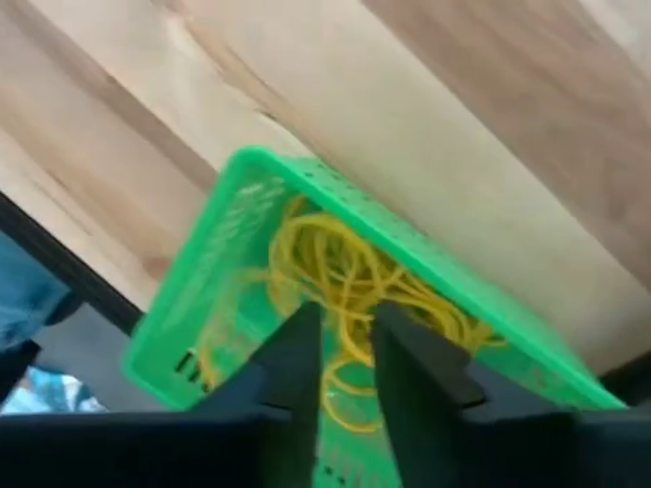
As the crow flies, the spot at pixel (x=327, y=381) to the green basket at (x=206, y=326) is 6.2cm.
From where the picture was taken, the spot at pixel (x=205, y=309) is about 20.1cm away.
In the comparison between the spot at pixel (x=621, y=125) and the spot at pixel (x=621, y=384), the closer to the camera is the spot at pixel (x=621, y=125).
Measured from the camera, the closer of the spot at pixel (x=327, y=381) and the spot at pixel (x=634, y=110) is the spot at pixel (x=634, y=110).
